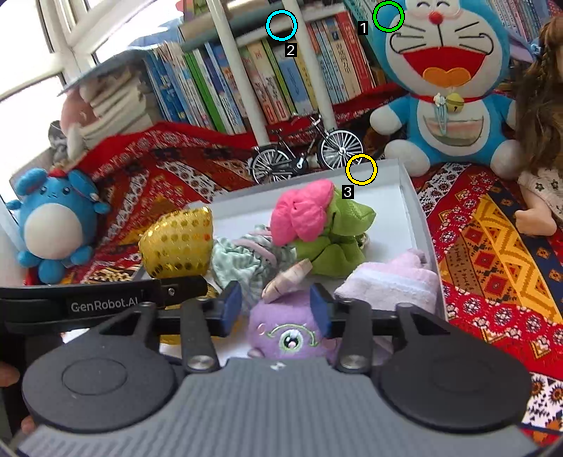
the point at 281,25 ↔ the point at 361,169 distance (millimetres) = 260
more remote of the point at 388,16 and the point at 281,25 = point at 281,25
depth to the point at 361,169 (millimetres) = 283
